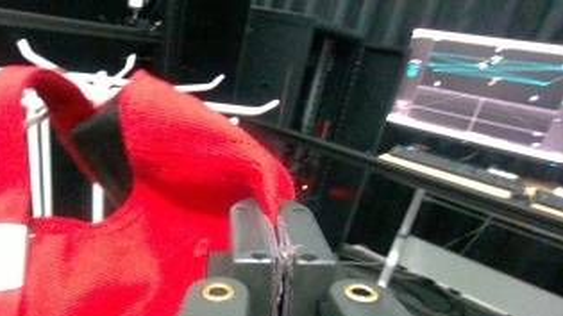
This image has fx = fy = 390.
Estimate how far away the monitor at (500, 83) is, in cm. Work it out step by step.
Actual size ~ 35.2 cm
Opposite edges: (488, 145), (509, 40)
Size in the image = sqrt((509 - 488)**2 + (145 - 40)**2) = 107 px
Depth = focal length * actual size / size in the image = 390 * 35.2 / 107 = 128.3 cm
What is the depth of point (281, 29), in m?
1.497
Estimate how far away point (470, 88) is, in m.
1.389
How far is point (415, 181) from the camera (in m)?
1.080
